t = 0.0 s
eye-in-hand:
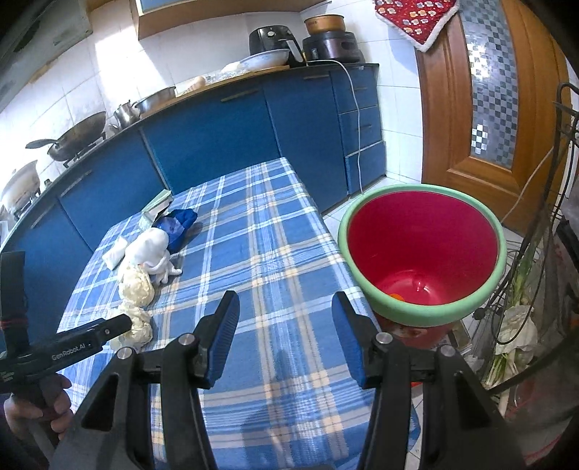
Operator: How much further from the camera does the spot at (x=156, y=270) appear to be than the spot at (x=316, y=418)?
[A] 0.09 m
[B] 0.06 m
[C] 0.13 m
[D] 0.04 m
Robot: [C] 0.13 m
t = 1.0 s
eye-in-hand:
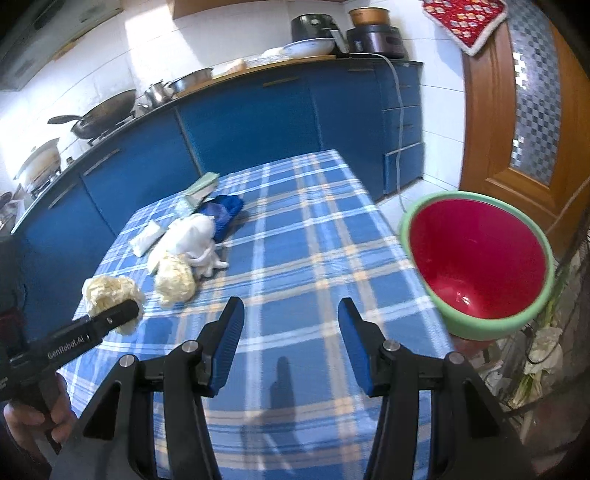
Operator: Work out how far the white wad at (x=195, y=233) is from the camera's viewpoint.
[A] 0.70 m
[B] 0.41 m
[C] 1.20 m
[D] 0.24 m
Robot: [D] 0.24 m
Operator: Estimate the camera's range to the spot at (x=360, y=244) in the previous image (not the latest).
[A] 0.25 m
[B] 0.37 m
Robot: [B] 0.37 m
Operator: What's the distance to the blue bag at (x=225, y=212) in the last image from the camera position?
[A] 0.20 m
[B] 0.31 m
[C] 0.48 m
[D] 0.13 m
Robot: [B] 0.31 m
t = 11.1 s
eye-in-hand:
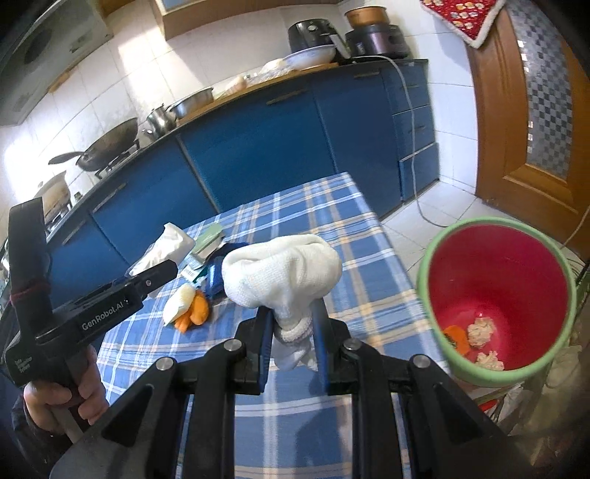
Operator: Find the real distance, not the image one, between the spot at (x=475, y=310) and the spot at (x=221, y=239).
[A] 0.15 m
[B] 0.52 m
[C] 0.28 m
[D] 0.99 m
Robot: [B] 0.52 m
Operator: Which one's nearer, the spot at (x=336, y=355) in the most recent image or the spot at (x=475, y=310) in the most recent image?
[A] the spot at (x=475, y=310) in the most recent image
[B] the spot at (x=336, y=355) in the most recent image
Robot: [B] the spot at (x=336, y=355) in the most recent image
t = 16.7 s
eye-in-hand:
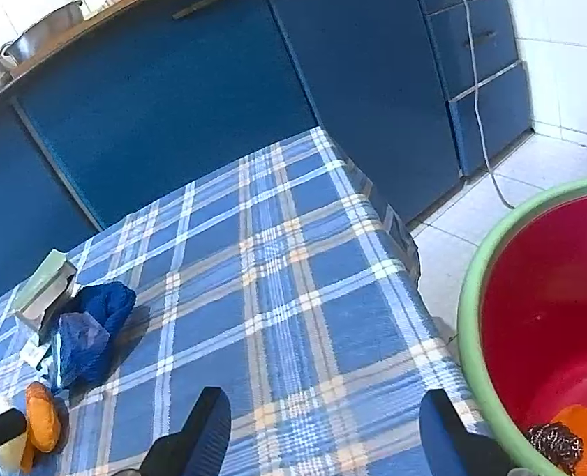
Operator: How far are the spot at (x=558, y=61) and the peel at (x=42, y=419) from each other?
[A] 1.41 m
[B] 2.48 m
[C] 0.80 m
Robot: [A] 1.41 m
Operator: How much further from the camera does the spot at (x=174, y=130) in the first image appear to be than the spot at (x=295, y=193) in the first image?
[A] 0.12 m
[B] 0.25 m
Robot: [B] 0.25 m
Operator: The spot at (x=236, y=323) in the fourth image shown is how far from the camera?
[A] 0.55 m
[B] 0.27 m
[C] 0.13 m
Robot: [B] 0.27 m
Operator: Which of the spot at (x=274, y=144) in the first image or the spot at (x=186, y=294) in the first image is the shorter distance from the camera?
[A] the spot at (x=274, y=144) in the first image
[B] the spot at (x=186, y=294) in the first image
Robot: [B] the spot at (x=186, y=294) in the first image
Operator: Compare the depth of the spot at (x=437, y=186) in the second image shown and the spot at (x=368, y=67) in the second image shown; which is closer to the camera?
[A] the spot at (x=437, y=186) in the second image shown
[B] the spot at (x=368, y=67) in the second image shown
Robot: [B] the spot at (x=368, y=67) in the second image shown
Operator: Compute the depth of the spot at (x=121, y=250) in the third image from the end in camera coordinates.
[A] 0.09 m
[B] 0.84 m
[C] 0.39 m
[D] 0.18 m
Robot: [C] 0.39 m
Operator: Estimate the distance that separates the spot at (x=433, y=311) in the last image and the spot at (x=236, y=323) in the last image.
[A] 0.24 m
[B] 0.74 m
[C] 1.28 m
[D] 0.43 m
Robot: [B] 0.74 m
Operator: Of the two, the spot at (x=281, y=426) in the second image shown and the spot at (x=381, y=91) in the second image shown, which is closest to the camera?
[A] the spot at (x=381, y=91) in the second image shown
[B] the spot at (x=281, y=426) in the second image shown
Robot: [B] the spot at (x=281, y=426) in the second image shown
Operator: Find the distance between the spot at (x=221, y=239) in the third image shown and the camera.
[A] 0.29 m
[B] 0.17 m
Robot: [A] 0.29 m
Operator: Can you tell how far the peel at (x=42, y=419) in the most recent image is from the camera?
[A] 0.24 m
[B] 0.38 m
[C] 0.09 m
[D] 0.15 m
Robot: [A] 0.24 m
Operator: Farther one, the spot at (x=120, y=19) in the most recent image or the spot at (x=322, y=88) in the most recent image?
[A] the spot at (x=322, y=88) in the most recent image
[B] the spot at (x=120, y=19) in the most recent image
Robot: [A] the spot at (x=322, y=88) in the most recent image
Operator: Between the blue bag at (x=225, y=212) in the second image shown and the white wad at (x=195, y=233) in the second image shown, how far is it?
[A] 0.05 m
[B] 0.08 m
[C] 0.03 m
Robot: [B] 0.08 m
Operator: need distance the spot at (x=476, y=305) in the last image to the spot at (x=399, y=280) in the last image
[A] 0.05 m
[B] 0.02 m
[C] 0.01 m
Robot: [A] 0.05 m
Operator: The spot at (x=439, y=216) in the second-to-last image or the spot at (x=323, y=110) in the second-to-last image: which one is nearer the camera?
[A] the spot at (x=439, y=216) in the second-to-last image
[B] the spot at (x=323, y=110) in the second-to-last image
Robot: [B] the spot at (x=323, y=110) in the second-to-last image
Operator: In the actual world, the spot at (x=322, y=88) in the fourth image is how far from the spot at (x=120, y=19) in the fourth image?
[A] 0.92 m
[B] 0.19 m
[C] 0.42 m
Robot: [C] 0.42 m
